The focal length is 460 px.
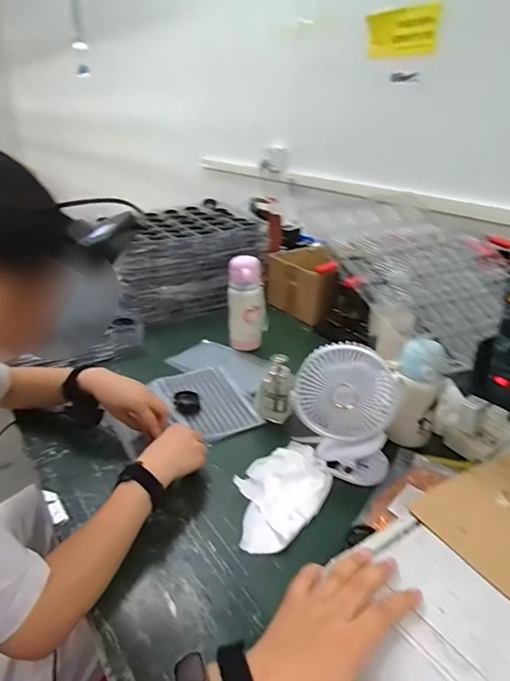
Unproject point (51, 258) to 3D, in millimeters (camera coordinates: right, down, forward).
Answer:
(-231, -92, 521)

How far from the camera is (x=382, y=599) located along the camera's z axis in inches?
14.51

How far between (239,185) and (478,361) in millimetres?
1409

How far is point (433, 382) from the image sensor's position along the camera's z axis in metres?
0.73

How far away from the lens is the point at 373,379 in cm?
70.8

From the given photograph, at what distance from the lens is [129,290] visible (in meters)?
1.14

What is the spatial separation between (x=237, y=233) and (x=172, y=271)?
21.5 centimetres

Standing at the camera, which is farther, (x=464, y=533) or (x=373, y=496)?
(x=373, y=496)

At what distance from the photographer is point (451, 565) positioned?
1.340 feet

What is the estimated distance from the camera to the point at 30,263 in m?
0.50

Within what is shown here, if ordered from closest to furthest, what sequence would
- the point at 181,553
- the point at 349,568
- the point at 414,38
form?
the point at 349,568 → the point at 181,553 → the point at 414,38

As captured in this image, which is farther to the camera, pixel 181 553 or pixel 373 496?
pixel 373 496

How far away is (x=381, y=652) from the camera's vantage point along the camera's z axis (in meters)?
0.34

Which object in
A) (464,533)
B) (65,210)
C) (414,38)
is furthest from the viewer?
(414,38)

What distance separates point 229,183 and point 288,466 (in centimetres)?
145.5

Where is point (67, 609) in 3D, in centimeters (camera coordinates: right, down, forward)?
(-19.2, 27.6, 47.2)

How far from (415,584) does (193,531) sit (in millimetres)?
313

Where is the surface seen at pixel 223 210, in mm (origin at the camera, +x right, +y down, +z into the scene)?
(-97, -401, 1426)

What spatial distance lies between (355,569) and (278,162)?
1.70 metres

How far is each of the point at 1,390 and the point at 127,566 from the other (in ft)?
1.33

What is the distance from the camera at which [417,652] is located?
1.115ft

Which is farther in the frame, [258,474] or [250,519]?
[258,474]

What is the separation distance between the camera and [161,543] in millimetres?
583
